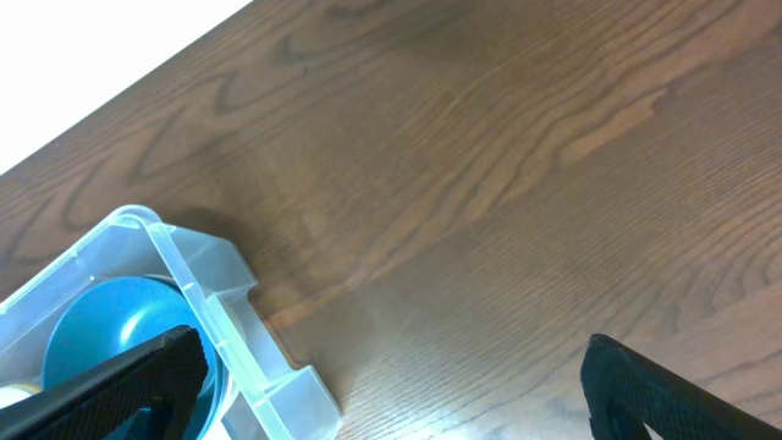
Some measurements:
(1) Find the offset of the container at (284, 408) from the fingertip point, expressed in the gripper frame. Use centimetres.
Solution: left 8.4, down 20.1, forward 15.3
(2) how far do I still have to push forward to be even with the blue bowl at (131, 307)
Use centimetres. Digits only.
Solution: 24.5
(3) To center the gripper on the blue bowl, go left or right?
Solution: left
